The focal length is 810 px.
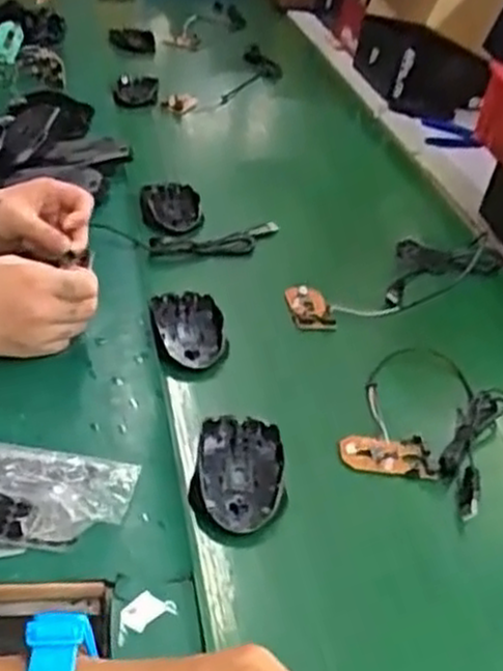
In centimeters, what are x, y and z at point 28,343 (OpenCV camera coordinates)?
(-17.6, 0.7, 63.1)

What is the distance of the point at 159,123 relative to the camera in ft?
3.937

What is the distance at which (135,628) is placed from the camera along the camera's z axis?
17.57 inches

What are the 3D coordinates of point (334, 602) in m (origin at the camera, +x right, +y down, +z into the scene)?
(0.070, 0.228, 0.684)

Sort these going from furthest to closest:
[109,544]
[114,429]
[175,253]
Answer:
1. [175,253]
2. [114,429]
3. [109,544]

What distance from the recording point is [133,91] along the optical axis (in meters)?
1.302

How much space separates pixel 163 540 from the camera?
50.1 centimetres

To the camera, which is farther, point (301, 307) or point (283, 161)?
point (283, 161)

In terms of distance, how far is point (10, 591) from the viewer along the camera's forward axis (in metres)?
0.458

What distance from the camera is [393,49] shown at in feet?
4.795

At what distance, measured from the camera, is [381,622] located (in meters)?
0.697

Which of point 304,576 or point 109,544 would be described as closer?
point 109,544

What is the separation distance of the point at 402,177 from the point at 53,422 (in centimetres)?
98.6

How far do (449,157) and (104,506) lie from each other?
93.1 centimetres

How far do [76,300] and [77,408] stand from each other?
84mm

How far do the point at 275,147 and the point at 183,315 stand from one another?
729 millimetres

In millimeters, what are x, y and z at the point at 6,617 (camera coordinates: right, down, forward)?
(-146, 168, 461)

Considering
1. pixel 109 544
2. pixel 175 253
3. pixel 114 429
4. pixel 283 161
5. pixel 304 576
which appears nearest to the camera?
pixel 109 544

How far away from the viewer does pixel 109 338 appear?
2.249ft

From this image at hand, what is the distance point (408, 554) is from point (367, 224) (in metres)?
0.888

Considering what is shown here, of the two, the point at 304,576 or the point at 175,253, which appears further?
the point at 175,253

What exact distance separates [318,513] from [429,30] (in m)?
0.944

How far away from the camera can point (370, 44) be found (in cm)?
152.6
